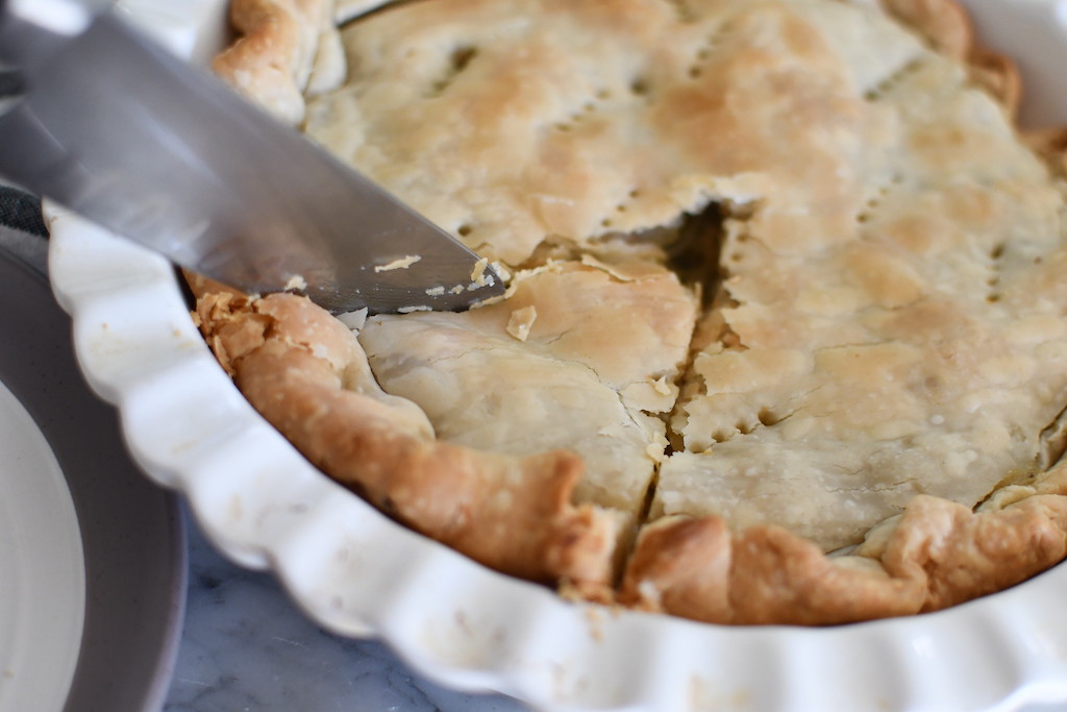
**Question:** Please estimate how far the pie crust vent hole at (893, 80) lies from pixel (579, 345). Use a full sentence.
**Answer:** distance from the pie crust vent hole at (893, 80) to pixel (579, 345) is roughly 14.5 cm

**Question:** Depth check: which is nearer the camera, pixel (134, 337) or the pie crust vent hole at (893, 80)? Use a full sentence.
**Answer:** Of pixel (134, 337) and the pie crust vent hole at (893, 80), the lower depth value goes to pixel (134, 337).

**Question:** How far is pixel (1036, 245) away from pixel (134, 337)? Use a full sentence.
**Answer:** Going straight from pixel (1036, 245) to pixel (134, 337) covers 22.4 cm.

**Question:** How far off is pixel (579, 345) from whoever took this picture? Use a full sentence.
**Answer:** Pixel (579, 345) lies at roughly 32.9 cm from the camera.

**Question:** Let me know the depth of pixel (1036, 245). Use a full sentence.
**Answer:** Pixel (1036, 245) lies at roughly 36.3 cm from the camera.

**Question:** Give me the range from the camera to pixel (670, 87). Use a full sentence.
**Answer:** By my estimate, pixel (670, 87) is 38.5 cm from the camera.

